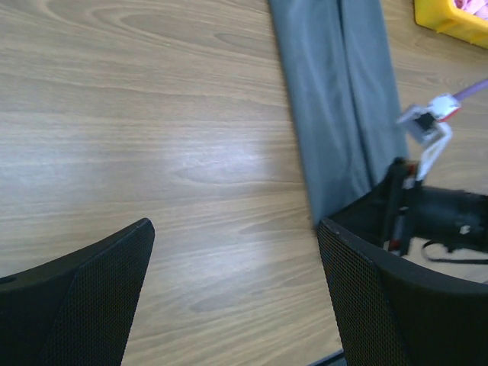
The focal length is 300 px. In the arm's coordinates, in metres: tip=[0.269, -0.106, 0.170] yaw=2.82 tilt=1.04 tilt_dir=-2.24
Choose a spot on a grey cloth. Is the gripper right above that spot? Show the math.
Grey cloth: pixel (332, 41)
Spot straight below the gripper: (156, 216)
Error right in the picture ≈ 0.226 m
Error up in the picture ≈ 0.232 m
Picture right, in the arm's axes = (cos(yaw), sin(yaw)) = (cos(2.82), sin(2.82)) = (-0.949, 0.316)
Picture up, in the arm's axes = (-sin(yaw), cos(yaw)) = (-0.316, -0.949)
Move = error right × picture right + error up × picture up = 0.226 × (-0.949, 0.316) + 0.232 × (-0.316, -0.949) = (-0.288, -0.149) m
Target = tip + move = (0.269, -0.106) + (-0.288, -0.149) = (-0.019, -0.255) m
Length of the move = √((-0.288)² + (-0.149)²) = 0.324 m
Lined up (within 0.02 m)? 0.324 ≥ 0.02, so no
